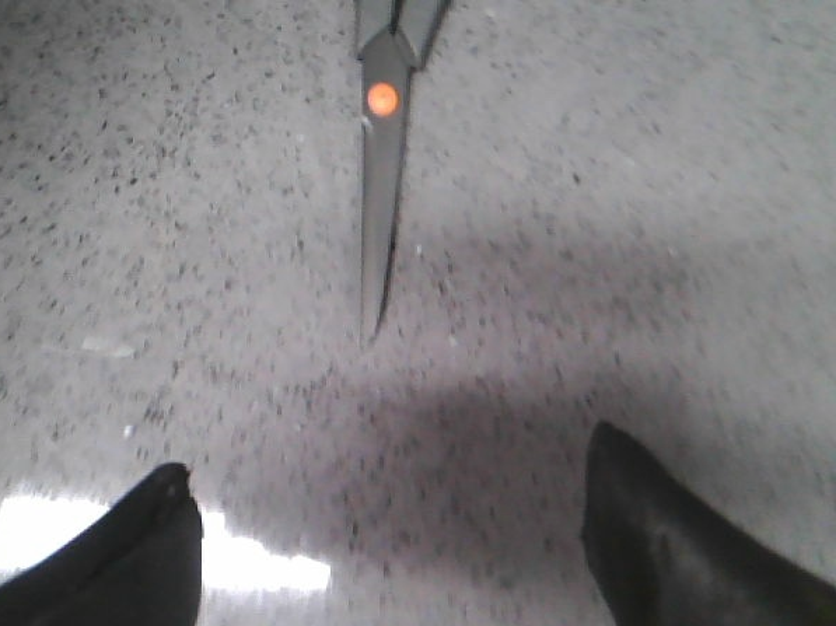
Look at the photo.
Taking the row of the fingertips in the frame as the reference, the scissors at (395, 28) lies above it.
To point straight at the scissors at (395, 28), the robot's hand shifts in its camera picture up.
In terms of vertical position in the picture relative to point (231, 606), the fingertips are further up.
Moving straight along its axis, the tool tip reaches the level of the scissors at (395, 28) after 157 millimeters.
